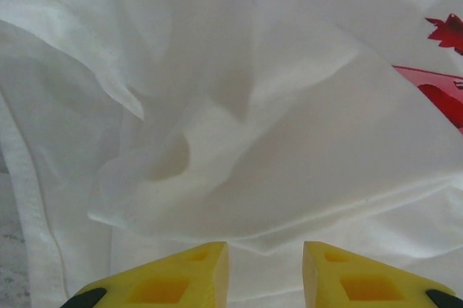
Straight-line distance, gripper fingertips to the white cloth at (x=198, y=95)? Measure in m. Leave out the unit.
0.07
